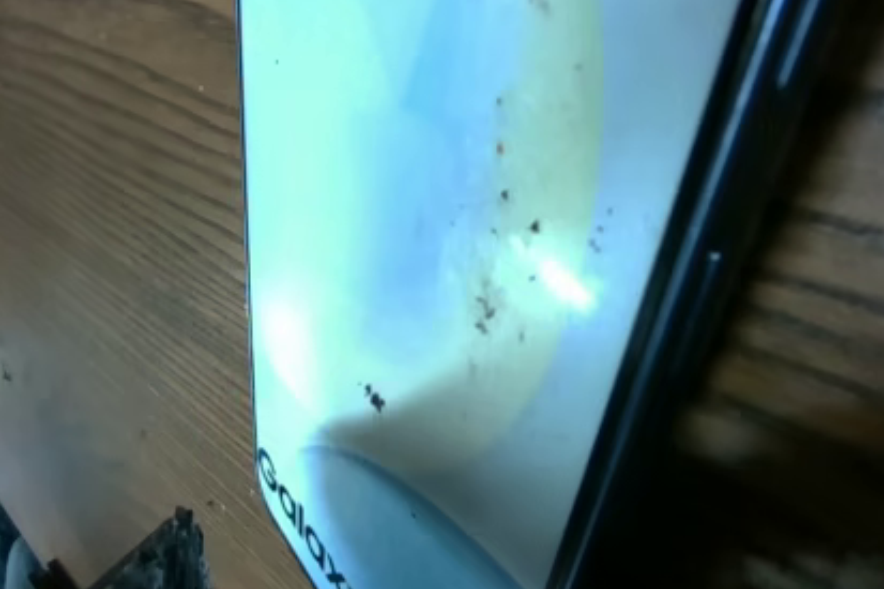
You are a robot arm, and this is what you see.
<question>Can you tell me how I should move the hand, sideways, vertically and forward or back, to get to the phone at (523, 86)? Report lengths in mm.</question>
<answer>12 mm to the right, 63 mm up, 8 mm back.</answer>
